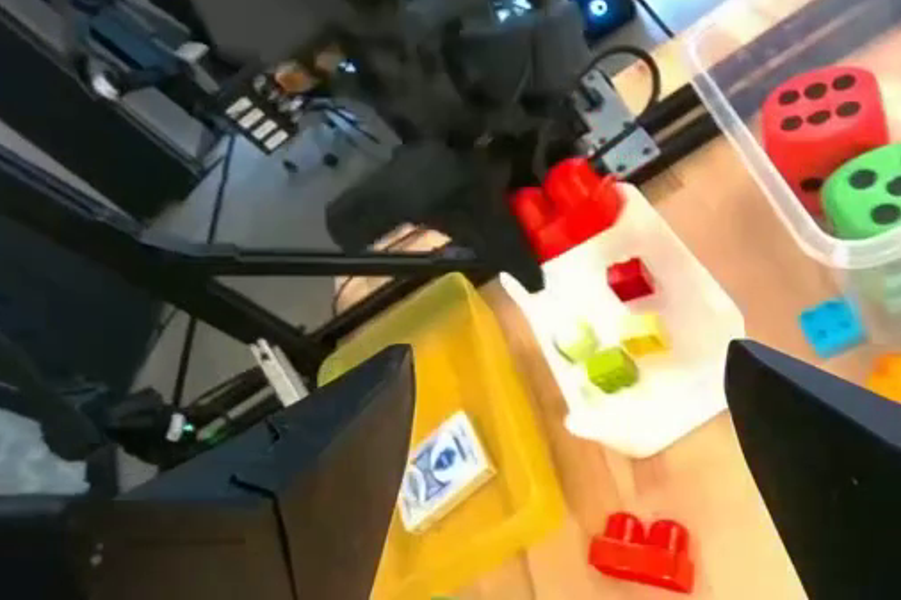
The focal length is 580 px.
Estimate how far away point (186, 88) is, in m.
1.520
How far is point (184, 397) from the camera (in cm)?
257.3
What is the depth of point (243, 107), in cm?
157.3
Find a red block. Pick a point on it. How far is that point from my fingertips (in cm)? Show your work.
Where the fingertips would meet: pixel (582, 375), depth ≈ 10.9 cm
Red block: pixel (634, 554), depth ≈ 37.5 cm
Forward = object depth − fingertip depth = 37.5 − 10.9 = 26.6 cm
Right of the fingertips ≈ 6.0 cm
Down from the fingertips ≈ 16.2 cm
Total distance = √(forward² + right² + down²) = √(26.6² + 6.0² + 16.2²) = 31.7 cm
